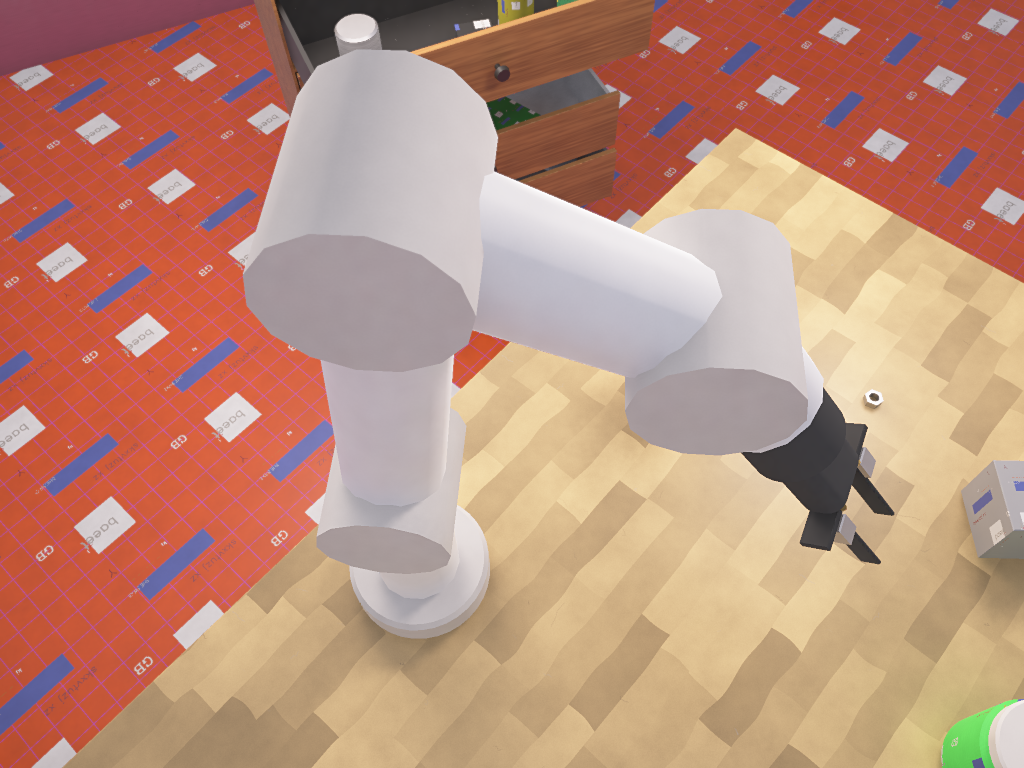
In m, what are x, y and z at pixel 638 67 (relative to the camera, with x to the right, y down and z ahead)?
(0.362, -0.906, 2.449)

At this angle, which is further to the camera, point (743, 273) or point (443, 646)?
point (443, 646)

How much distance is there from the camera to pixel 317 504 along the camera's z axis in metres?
1.768

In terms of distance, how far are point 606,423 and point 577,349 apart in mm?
458

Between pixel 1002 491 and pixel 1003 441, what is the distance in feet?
0.398

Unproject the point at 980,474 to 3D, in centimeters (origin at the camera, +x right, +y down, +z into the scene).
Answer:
(42.8, 8.3, 78.1)

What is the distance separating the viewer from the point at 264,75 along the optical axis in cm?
246.1

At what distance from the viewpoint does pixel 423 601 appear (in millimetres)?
736

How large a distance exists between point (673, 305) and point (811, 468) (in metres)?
0.170

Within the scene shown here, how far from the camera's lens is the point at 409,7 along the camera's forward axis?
1.632 m

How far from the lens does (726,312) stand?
0.428 metres

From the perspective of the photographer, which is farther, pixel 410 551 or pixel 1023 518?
pixel 1023 518

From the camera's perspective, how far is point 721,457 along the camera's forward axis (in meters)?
0.841

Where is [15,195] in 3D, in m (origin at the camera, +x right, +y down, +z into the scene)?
(-1.297, -0.493, 2.236)

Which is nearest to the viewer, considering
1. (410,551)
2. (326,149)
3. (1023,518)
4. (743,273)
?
(326,149)

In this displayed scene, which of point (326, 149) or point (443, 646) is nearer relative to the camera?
point (326, 149)

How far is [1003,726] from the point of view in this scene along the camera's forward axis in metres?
0.620

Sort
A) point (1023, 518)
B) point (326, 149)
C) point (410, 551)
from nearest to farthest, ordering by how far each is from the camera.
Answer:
point (326, 149), point (410, 551), point (1023, 518)

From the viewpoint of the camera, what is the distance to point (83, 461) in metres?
1.830

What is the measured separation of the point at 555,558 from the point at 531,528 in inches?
1.45

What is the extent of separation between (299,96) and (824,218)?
77.2 centimetres

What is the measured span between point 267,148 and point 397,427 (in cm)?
204.4

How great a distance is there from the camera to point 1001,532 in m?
0.744
